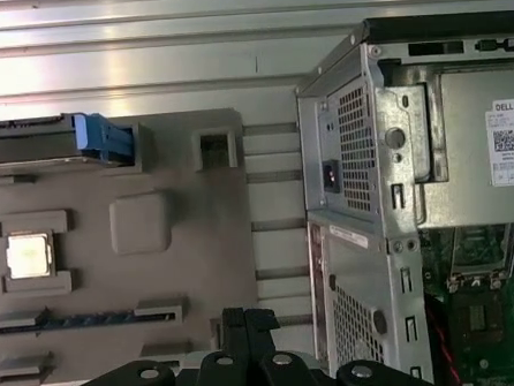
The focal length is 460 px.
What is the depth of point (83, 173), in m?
0.367
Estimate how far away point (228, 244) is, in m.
0.371
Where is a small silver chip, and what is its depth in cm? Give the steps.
Pixel: (30, 249)
Edge pixels: (6, 257), (52, 253)
Size in the image = √((52 − 6)² + (257 − 253)²) = 46 px
Real size ≈ 3.6 cm
Depth = focal length × real size / size in the image = 460 × 3.6 / 46 = 36.0 cm
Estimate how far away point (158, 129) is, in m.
0.372
